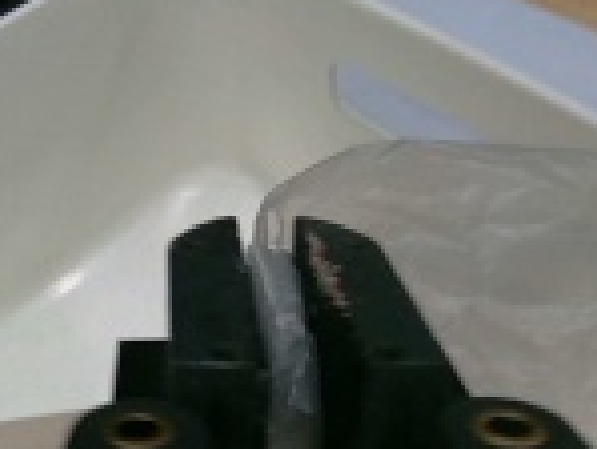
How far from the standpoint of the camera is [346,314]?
8.6 cm

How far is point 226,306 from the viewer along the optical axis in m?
0.089

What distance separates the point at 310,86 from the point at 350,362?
0.191 meters

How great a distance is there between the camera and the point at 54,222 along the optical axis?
28.4cm

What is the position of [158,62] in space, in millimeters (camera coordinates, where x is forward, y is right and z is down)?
(275, -45, -51)

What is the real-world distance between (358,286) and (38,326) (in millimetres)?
223

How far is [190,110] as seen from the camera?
0.957 ft

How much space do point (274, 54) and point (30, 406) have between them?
136mm

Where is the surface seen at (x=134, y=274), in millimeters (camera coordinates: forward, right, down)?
(304, -59, 18)

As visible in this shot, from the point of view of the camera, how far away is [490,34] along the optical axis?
382 mm

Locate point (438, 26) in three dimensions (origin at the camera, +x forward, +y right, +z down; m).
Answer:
(0.388, 0.058, -0.085)

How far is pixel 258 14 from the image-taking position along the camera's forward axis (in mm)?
262

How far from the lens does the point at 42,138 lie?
264mm

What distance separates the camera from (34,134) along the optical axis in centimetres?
26.2

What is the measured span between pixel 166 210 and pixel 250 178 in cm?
3.3

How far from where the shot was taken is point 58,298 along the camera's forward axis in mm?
297
